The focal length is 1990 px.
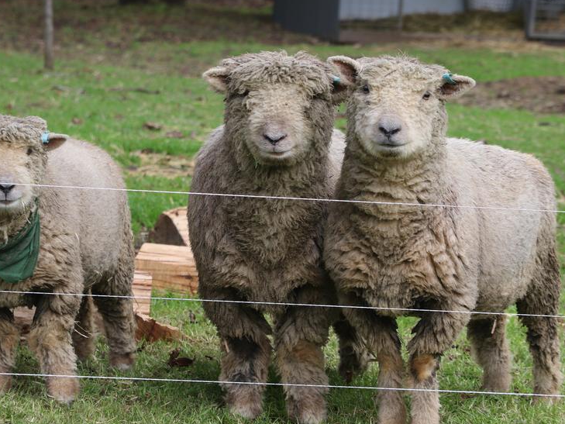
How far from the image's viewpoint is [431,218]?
1068 centimetres

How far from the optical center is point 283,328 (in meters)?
11.6

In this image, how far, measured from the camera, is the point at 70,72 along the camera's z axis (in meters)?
33.0

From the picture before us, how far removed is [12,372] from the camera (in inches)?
477

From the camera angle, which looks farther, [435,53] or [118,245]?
[435,53]

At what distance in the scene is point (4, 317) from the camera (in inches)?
466

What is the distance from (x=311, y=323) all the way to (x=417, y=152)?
1.58m

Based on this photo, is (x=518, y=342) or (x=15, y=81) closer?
(x=518, y=342)

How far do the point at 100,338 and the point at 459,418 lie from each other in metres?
3.58

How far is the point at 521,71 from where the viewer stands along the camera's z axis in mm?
36971

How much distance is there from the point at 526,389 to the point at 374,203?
3.02 meters

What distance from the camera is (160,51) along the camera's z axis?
126 ft

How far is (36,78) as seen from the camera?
31.3 m

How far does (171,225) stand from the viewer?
16629 millimetres

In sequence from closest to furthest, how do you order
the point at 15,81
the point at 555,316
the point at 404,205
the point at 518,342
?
1. the point at 404,205
2. the point at 555,316
3. the point at 518,342
4. the point at 15,81

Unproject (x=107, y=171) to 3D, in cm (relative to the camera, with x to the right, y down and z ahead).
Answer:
(-117, -27, 1328)

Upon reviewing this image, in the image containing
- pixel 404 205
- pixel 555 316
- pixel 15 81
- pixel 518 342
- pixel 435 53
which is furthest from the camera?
pixel 435 53

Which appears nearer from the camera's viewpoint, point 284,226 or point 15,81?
point 284,226

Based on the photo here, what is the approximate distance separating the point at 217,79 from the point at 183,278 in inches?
182

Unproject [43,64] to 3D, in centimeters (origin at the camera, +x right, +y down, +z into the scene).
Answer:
(-413, -254, 3422)

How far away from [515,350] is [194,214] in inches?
140

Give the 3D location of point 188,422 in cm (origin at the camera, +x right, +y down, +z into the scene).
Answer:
(-53, 119, 1125)

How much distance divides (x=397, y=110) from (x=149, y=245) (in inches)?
242
